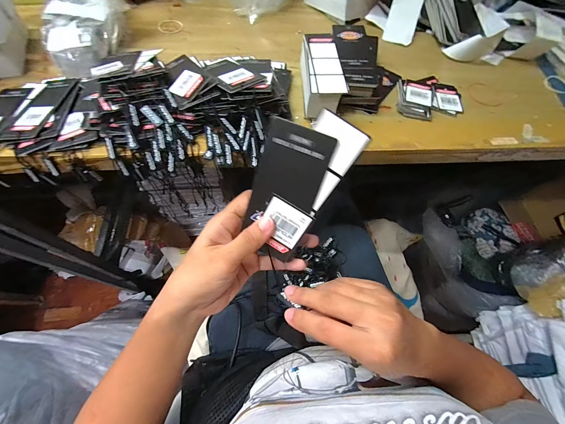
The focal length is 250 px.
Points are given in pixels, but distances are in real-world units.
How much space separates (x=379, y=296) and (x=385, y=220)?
0.435 metres

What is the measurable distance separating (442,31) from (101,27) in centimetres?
53.8

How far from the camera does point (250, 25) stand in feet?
1.456

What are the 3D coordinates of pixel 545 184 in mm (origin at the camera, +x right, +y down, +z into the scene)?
(833, -88, 801)

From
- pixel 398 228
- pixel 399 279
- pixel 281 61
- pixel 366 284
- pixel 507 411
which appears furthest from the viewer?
pixel 398 228

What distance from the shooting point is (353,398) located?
0.698 feet

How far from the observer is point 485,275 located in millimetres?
749

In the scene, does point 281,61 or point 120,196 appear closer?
point 281,61

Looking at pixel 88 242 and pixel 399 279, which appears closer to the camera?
pixel 399 279

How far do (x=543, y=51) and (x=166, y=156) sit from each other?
2.107ft

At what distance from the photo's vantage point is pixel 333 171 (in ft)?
0.595

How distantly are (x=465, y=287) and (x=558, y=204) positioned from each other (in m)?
0.351

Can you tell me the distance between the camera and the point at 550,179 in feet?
2.578

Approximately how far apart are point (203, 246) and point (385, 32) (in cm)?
49.3

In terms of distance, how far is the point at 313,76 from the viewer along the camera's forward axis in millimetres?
313

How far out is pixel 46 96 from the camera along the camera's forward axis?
0.328 meters

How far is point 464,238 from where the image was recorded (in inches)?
31.19

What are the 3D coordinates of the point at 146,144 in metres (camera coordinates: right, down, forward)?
(-0.161, -0.080, 0.299)

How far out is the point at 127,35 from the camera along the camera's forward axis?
15.58 inches

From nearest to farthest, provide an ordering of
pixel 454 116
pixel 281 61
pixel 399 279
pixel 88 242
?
pixel 454 116
pixel 281 61
pixel 399 279
pixel 88 242

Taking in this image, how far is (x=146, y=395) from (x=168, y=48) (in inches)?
18.00

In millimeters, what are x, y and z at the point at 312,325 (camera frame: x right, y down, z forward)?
(21, 81, 181)

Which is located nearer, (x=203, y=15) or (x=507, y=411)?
(x=507, y=411)
